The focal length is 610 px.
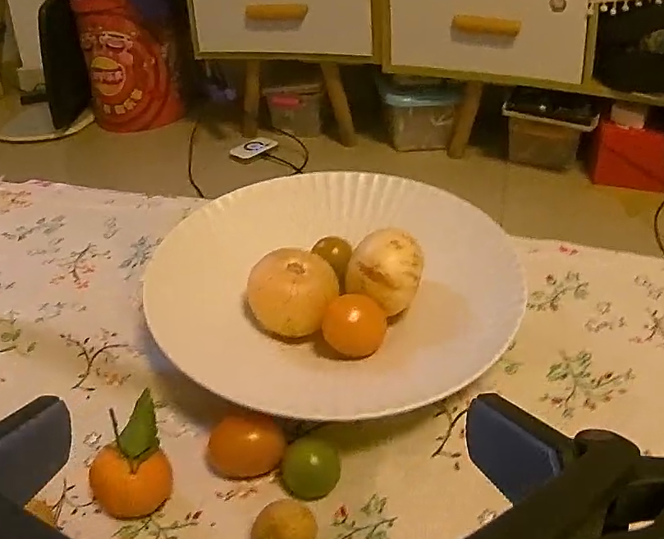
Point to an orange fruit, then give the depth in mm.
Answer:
(245, 445), 268 mm

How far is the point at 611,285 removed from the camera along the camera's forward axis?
14.74 inches

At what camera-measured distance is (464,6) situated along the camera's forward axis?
0.993 m

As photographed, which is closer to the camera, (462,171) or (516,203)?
(516,203)

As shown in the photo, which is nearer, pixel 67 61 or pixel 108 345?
pixel 108 345

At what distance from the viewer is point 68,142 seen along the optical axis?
54.03 inches

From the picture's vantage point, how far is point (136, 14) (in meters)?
1.218

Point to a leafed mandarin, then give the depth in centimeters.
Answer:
(130, 477), 24.3 centimeters

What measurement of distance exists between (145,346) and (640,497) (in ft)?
0.988

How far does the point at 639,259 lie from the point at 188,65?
4.123ft

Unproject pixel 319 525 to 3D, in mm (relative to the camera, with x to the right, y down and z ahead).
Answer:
(-4, 114, 256)

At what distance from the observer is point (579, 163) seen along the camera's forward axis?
1.173 metres

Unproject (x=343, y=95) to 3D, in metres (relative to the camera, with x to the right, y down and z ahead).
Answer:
(0.027, -0.352, 1.205)

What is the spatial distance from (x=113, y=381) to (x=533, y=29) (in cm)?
95.0

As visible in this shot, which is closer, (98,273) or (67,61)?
(98,273)

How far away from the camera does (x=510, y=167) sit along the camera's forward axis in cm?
117.6

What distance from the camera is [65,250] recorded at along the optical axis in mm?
424

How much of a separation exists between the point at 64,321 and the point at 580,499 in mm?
330

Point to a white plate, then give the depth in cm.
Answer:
[455, 226], 37.7 cm

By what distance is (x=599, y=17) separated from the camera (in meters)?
0.930
